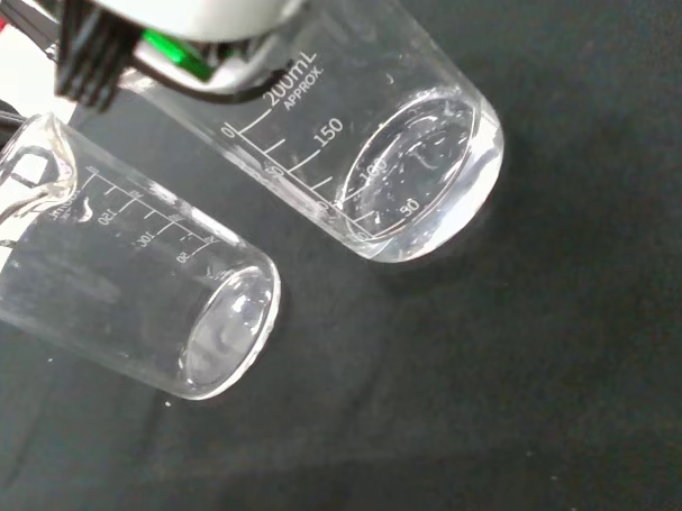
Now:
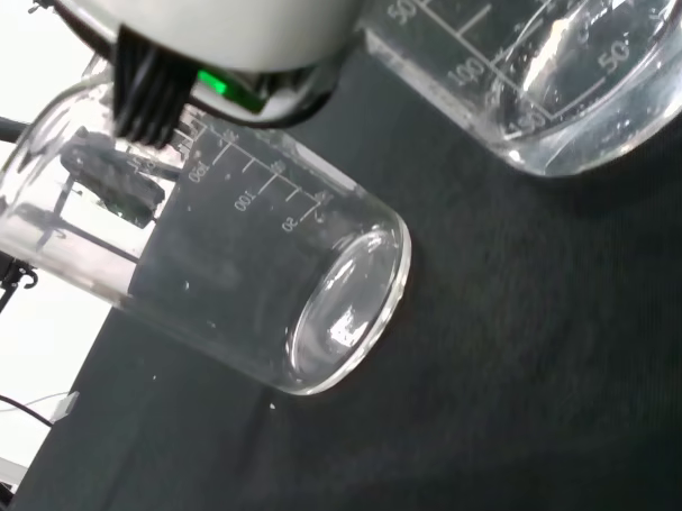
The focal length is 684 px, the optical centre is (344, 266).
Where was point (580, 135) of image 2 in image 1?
[394, 243]
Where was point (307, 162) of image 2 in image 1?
[199, 219]
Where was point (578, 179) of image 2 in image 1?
[393, 266]
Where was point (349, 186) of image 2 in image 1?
[236, 240]
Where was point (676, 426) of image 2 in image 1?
[425, 449]
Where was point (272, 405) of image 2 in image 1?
[168, 404]
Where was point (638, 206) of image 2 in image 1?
[424, 296]
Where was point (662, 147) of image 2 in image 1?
[442, 256]
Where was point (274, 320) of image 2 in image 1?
[172, 340]
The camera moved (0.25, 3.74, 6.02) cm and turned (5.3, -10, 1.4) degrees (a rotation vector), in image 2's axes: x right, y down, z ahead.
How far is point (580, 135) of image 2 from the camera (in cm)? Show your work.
In image 1: (394, 243)
Lens distortion: small
Corrected for the turn = (394, 243) rotated by (-5.3, 10, -1.4) degrees = (517, 304)
Disparity in y = 304 − 135 = 169 px
Pixels from centre = 304 − 266 = 38 px
Depth = (focal length × move down − pixels from centre × move ahead) / disparity = (684 × 3.74 − 38 × 6.02) / 169 = (2558.16 − 228.76) / 169 = 2329.4 / 169 = 13.8 cm
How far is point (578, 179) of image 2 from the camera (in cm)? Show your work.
In image 1: (393, 266)
Lens distortion: small
Corrected for the turn = (393, 266) rotated by (-5.3, 10, -1.4) degrees = (517, 328)
Disparity in y = 328 − 179 = 149 px
Pixels from centre = 328 − 266 = 62 px
Depth = (focal length × move down − pixels from centre × move ahead) / disparity = (684 × 3.74 − 62 × 6.02) / 149 = (2558.16 − 373.24) / 149 = 2184.92 / 149 = 14.7 cm
